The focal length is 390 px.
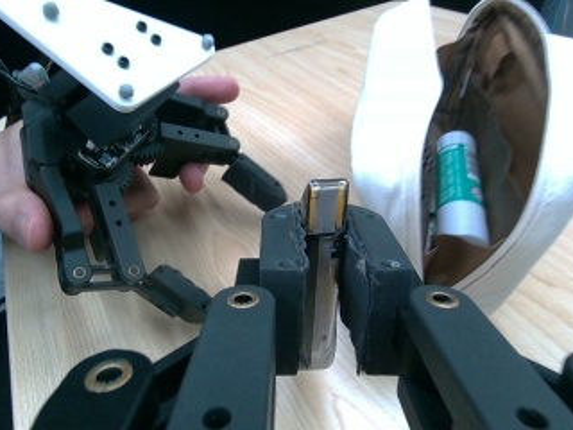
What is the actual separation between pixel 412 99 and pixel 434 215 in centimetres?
8.6

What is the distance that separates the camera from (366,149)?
153 mm

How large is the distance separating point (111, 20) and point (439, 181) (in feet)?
0.61

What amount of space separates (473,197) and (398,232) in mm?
87

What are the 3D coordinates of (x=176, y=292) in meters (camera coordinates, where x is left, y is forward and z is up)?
(0.052, 0.183, -0.037)

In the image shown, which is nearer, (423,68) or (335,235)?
(335,235)

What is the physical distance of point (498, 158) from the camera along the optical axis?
0.21 metres

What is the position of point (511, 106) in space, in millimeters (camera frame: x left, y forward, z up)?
(-113, 195, 55)

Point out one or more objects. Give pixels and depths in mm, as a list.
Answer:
- small white tube (455,183): 219 mm

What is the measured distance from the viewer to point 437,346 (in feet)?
0.20

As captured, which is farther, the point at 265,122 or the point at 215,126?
the point at 265,122

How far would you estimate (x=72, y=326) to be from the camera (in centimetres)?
21.3

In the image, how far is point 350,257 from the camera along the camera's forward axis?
0.09 meters

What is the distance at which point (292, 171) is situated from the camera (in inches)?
11.83

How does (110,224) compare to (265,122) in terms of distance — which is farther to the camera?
(265,122)

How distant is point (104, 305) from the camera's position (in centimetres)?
22.2

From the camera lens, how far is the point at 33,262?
25.4cm

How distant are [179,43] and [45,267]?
0.571 feet
